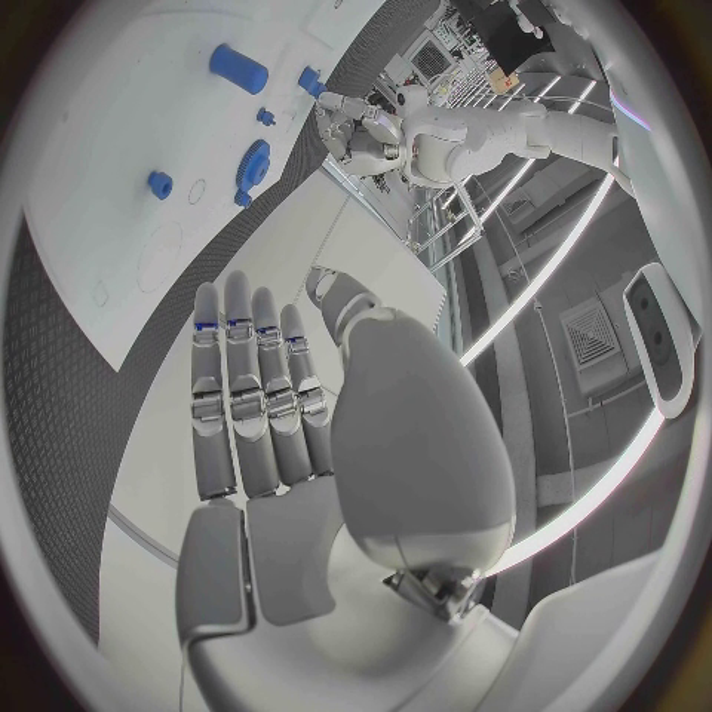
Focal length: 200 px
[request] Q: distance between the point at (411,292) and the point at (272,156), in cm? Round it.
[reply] 133 cm
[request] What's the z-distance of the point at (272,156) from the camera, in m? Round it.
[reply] 0.26 m
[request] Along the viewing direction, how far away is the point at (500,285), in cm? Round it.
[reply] 247 cm
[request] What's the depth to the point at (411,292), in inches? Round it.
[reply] 57 in
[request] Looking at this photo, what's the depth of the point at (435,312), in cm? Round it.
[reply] 151 cm
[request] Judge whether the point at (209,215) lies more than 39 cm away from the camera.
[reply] no
